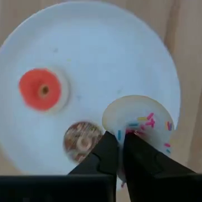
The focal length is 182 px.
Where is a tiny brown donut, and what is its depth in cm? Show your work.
Position in the image: (81, 140)
Endpoints: (67, 155), (92, 123)
Apparent span = √((92 − 67)² + (155 − 123)²) = 41 px
Actual span ≈ 4.7 cm
Depth = focal length × actual span ÷ apparent span = 182 × 4.7 ÷ 41 = 20.9 cm
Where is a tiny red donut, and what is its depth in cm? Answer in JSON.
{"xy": [44, 89], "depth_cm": 19.1}
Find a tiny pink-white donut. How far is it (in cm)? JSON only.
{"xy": [143, 114], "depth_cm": 9.9}
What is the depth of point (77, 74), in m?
0.203
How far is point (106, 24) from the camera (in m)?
0.190
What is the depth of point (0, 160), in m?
0.233
